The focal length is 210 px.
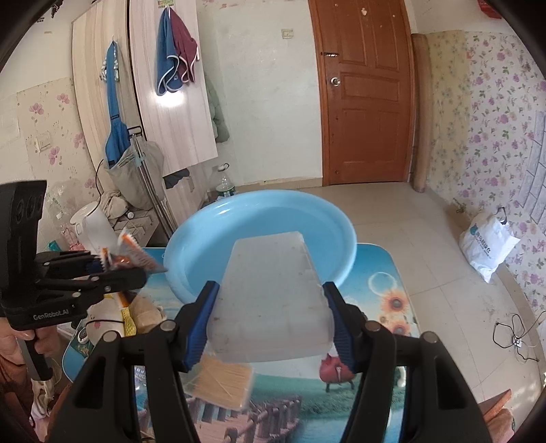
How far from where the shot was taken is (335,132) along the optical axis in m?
1.45

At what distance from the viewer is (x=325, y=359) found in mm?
208

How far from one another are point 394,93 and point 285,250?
1827mm

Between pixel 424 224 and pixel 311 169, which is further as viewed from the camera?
pixel 311 169

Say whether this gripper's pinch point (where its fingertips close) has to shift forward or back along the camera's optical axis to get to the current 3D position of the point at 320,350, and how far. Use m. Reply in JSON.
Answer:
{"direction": "back", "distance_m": 0.044}

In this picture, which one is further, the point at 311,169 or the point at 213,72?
the point at 311,169

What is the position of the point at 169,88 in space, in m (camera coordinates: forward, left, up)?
(0.704, 0.452, 0.638)

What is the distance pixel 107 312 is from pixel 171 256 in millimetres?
122

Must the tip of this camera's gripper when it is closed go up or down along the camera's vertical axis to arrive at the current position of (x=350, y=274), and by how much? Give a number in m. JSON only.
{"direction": "down", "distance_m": 0.034}

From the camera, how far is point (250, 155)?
1.56 meters

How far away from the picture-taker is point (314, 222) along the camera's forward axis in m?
0.32

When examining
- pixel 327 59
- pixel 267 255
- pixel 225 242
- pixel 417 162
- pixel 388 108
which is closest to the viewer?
pixel 267 255

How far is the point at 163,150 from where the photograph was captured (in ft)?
2.83

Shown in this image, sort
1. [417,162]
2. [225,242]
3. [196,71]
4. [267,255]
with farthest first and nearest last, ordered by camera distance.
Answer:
1. [417,162]
2. [196,71]
3. [225,242]
4. [267,255]

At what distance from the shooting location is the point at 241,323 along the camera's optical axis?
0.284 ft

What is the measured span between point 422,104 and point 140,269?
2.00 metres

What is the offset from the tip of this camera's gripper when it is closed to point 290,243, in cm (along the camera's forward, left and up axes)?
(2.3, -1.4, 2.7)

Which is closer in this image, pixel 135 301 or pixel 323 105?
pixel 135 301

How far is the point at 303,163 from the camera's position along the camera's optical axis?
5.282 feet

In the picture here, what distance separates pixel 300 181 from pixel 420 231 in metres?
1.02

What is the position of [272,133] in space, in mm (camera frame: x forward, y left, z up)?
(1459, -17, 726)

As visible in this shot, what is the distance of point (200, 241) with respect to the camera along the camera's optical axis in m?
0.32

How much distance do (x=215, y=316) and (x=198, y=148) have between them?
3.414 ft

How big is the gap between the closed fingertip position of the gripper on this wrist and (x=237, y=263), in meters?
0.03

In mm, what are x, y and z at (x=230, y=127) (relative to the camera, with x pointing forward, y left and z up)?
(1408, 293, 764)

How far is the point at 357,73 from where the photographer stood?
1.14 meters

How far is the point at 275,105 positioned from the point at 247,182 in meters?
0.66
